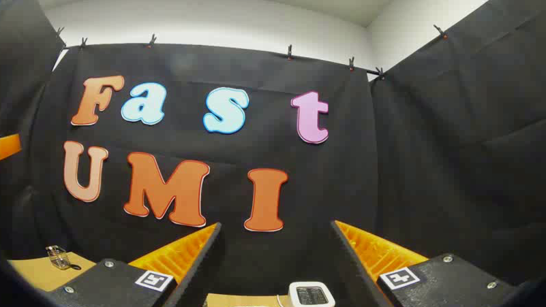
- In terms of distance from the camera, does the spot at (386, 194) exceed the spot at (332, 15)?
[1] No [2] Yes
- 1
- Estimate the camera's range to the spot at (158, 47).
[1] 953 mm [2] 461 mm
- 1
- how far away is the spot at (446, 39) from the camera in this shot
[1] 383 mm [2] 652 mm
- 2
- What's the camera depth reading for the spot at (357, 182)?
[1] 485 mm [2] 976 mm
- 2
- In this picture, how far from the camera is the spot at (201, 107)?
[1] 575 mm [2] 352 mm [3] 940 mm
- 3
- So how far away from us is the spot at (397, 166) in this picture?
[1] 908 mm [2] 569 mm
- 1
